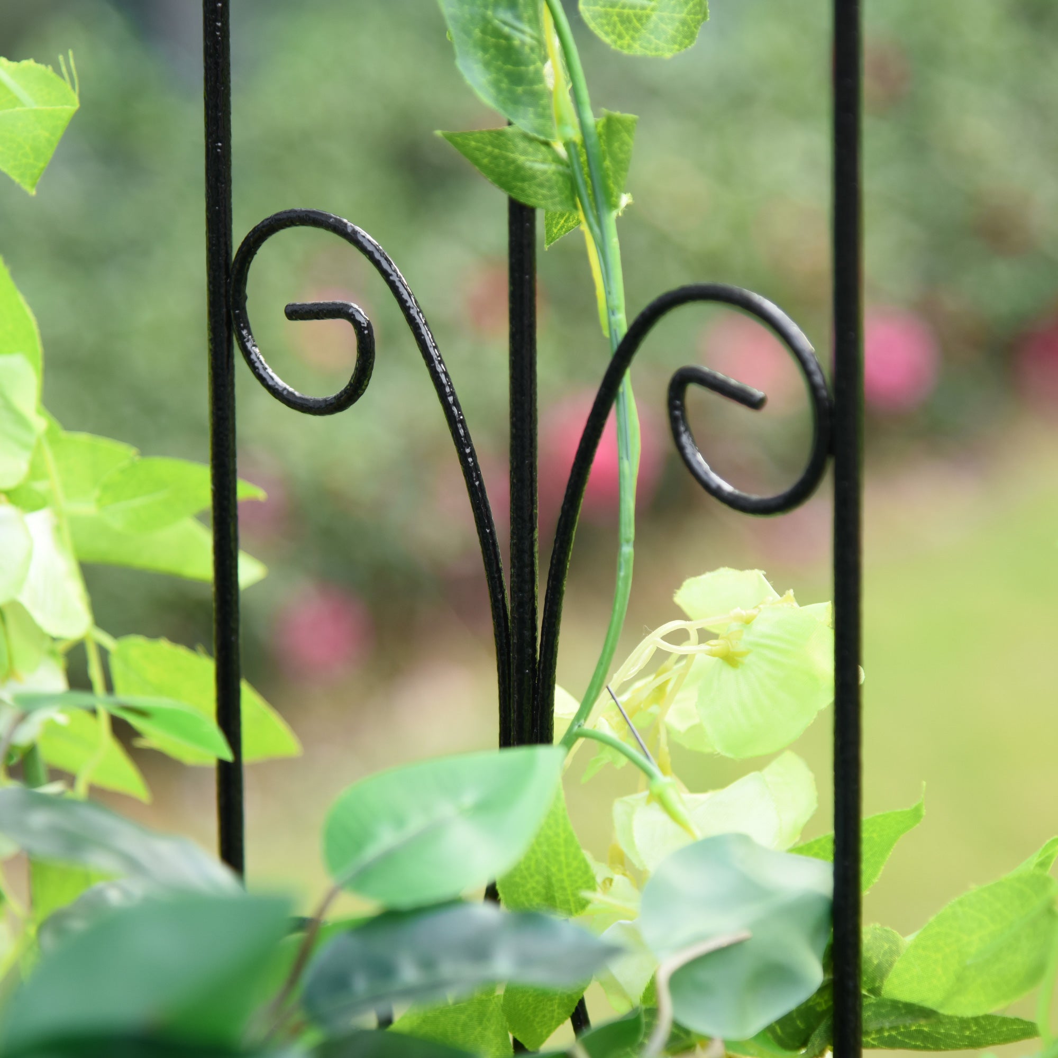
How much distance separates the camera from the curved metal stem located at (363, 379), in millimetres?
510 mm
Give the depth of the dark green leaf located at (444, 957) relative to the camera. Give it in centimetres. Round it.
38 cm
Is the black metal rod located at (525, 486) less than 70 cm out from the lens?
yes
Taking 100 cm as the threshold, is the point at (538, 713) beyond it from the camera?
no
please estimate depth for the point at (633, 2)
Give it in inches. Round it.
19 in
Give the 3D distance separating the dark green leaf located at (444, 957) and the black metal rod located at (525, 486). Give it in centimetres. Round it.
17 cm
